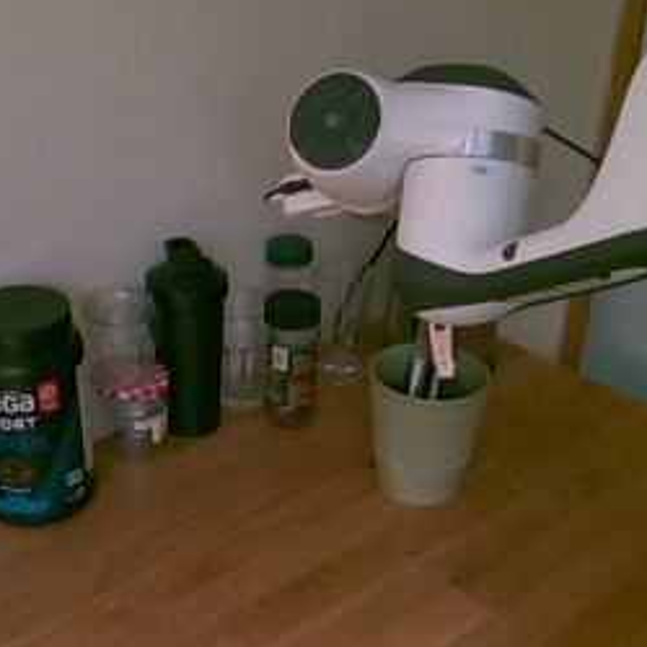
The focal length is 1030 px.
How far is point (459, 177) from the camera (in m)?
0.707
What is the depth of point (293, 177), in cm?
90.1
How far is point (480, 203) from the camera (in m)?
0.704
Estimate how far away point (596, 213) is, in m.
0.585
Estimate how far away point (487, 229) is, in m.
0.705
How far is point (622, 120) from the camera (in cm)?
55.9
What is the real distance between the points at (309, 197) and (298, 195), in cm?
1.0
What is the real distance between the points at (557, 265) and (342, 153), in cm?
16.8
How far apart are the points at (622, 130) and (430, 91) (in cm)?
17.8
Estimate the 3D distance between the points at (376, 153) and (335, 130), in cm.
3.3
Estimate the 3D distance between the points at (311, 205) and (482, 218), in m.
0.220
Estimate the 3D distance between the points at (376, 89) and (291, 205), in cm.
21.3
